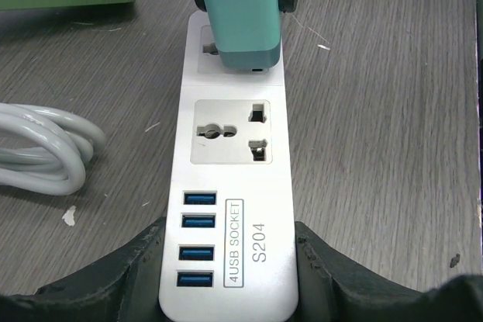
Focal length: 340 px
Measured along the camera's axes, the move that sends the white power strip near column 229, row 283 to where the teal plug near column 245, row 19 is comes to 6 mm to the right, 99 mm up and 13 mm forward.
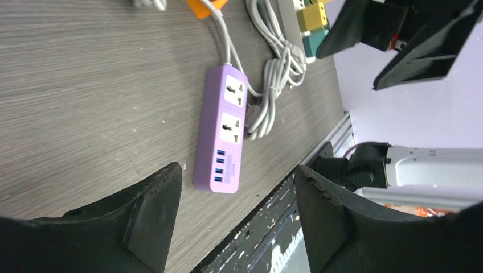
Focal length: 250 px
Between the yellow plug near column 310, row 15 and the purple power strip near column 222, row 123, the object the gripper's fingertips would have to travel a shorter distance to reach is the purple power strip.
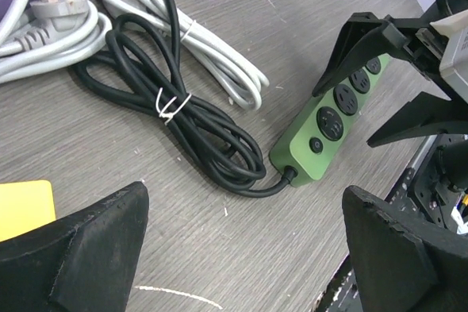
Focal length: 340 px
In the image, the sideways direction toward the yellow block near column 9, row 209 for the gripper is left.
